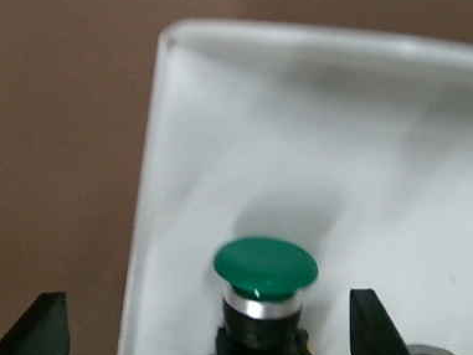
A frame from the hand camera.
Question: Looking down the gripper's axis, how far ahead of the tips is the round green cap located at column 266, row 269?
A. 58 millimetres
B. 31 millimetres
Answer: A.

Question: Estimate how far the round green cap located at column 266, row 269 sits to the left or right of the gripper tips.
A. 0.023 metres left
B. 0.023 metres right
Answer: B.

